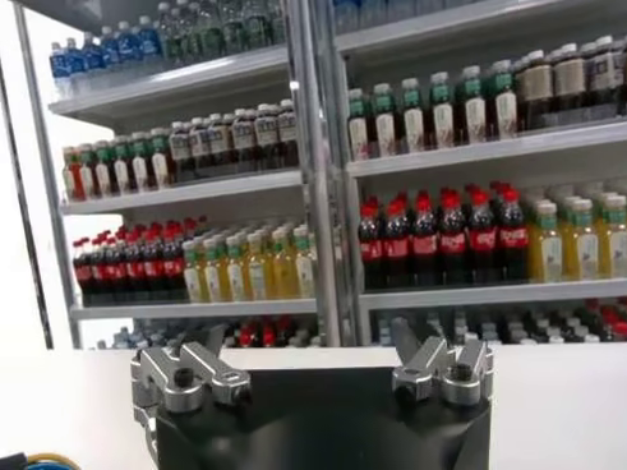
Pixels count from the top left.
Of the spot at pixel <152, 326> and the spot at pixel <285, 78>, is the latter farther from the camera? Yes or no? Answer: No
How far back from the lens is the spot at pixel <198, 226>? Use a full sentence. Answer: The scene depth at the spot at pixel <198, 226> is 1.48 m.
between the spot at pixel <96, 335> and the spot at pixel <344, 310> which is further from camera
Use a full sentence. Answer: Seen from the camera, of the spot at pixel <96, 335> and the spot at pixel <344, 310> the further one is the spot at pixel <96, 335>.
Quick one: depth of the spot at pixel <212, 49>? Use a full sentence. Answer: From where the picture was taken, the spot at pixel <212, 49> is about 1.25 m away.
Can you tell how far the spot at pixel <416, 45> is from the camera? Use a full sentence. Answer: The scene depth at the spot at pixel <416, 45> is 1.18 m.
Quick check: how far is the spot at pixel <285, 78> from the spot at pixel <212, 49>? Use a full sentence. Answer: The direct distance between the spot at pixel <285, 78> and the spot at pixel <212, 49> works out to 0.23 m.
